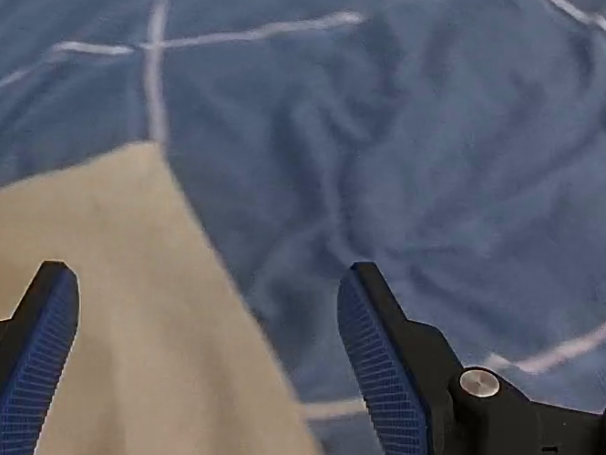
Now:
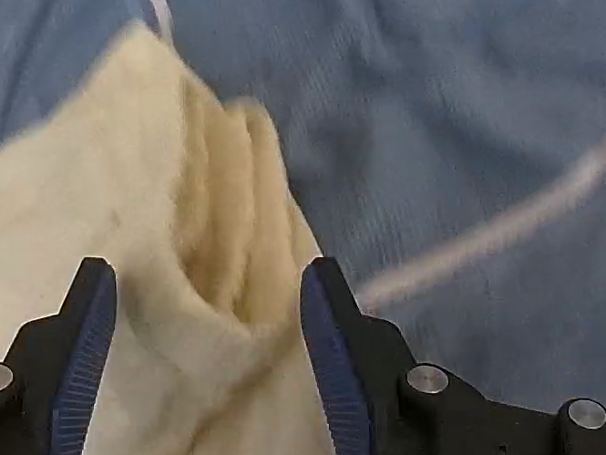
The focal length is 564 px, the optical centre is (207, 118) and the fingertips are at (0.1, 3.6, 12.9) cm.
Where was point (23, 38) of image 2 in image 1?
[22, 96]
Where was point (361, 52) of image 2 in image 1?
[327, 243]
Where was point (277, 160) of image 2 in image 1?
[240, 295]
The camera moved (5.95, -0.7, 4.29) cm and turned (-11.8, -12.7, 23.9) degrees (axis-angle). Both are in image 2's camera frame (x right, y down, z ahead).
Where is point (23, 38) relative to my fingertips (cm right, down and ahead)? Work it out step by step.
Match in image 1: (22, 96)
Lens distortion: small
With the camera's turn undone = (22, 96) rotated by (11.8, 12.7, -23.9) degrees = (131, 34)
Disparity in x = 131 - 23 = 108 px
Pixels from centre = 131 - 207 = -76 px
Depth = (focal length * move right - pixels from centre * move ahead) / disparity = (564 * 5.95 - (-76) * 4.29) / 108 = (3355.8 - (-326.04)) / 108 = 3681.84 / 108 = 34.1 cm
Right of the camera ~ -11.7 cm
Down from the camera ~ -5.1 cm
Offset = (right, down, depth) - fingertips = (-11.7, -5.1, 34.1) - (0.1, 3.6, 12.9) = (-11.8, -8.7, 21.2) cm
Would closing now pinch that exact spot? no
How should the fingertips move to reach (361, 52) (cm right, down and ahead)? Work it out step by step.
Match in image 1: (327, 243)
Lens distortion: small
With the camera's turn undone = (327, 243) rotated by (11.8, 12.7, -23.9) degrees = (480, 43)
Disparity in x = 480 - 361 = 119 px
Pixels from centre = 480 - 207 = 273 px
Depth = (focal length * move right - pixels from centre * move ahead) / disparity = (564 * 5.95 - 273 * 4.29) / 119 = (3355.8 - 1171.17) / 119 = 2184.63 / 119 = 18.4 cm
Right of the camera ~ 5.2 cm
Down from the camera ~ -2.2 cm
Offset = (right, down, depth) - fingertips = (5.2, -2.2, 18.4) - (0.1, 3.6, 12.9) = (5.1, -5.8, 5.5) cm
Would closing now pinch that exact spot? no
